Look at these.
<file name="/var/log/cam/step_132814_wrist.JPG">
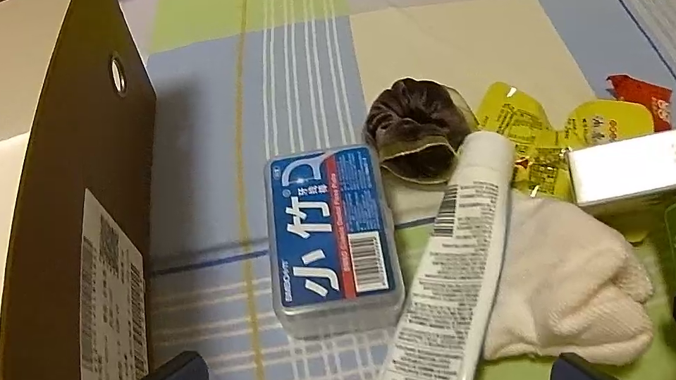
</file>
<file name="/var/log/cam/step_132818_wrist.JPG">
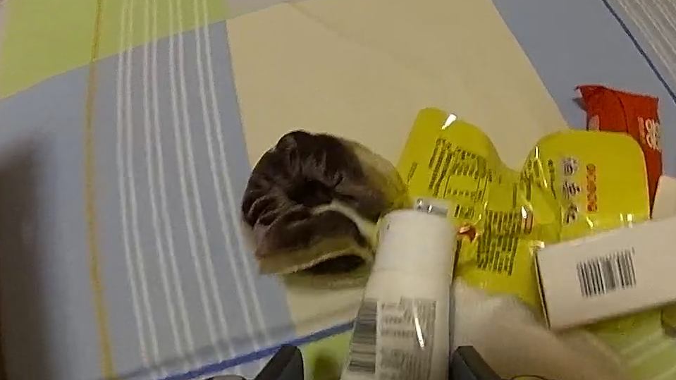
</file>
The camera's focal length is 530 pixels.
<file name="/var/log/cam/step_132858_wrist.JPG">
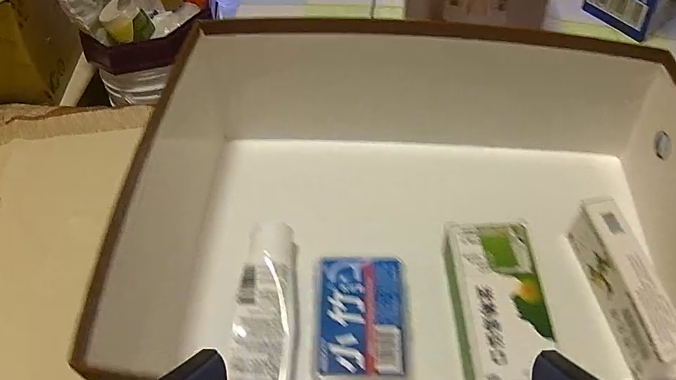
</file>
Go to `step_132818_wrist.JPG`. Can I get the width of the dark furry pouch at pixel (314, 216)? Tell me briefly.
The dark furry pouch at pixel (314, 216) measures 5.2 cm across.
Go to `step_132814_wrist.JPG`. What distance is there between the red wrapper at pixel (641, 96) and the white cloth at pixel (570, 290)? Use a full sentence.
The straight-line distance between the red wrapper at pixel (641, 96) and the white cloth at pixel (570, 290) is 16.0 cm.
